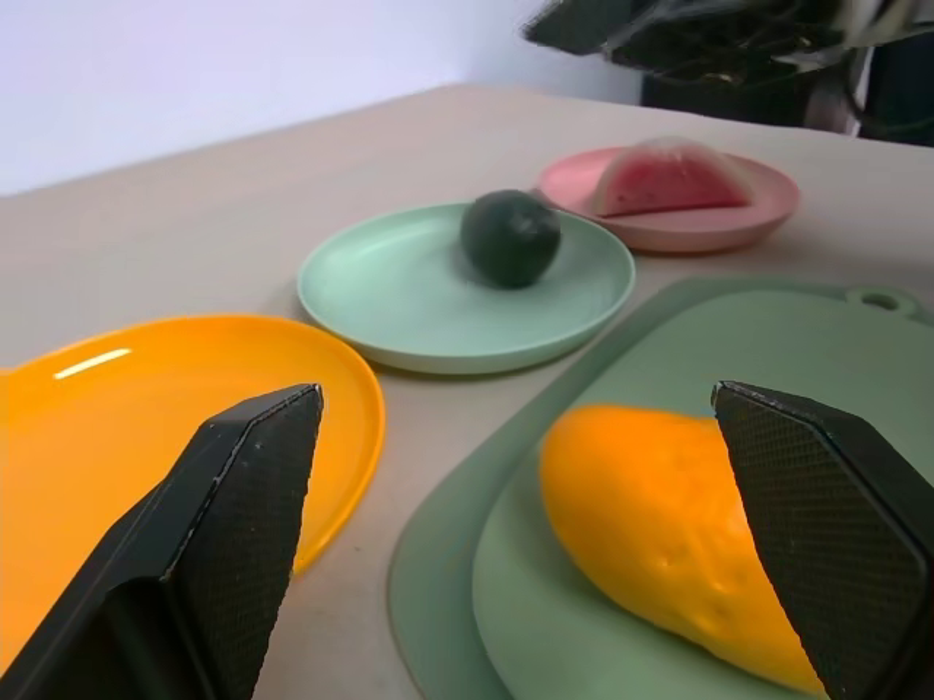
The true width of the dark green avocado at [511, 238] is 5.9 cm.
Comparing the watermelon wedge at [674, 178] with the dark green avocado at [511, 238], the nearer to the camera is the dark green avocado.
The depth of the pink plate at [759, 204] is 40.2 cm.
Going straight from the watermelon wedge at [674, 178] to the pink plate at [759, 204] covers 7.0 cm.
